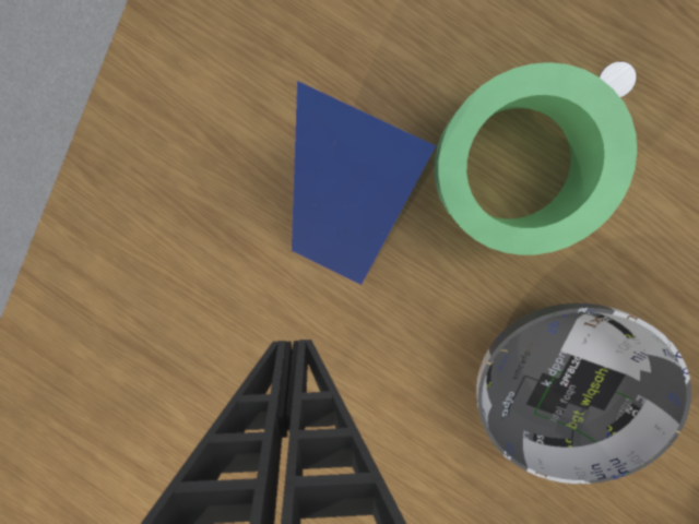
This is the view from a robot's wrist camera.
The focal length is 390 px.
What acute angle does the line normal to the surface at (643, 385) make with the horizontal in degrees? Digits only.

42

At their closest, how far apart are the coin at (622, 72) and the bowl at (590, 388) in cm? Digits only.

14

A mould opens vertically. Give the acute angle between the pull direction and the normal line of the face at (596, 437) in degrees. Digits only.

49

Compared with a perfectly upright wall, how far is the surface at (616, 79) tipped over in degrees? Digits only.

90

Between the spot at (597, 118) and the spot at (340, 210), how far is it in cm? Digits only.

15

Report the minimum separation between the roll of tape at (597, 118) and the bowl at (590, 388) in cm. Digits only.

4

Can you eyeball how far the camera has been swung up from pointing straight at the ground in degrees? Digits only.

16

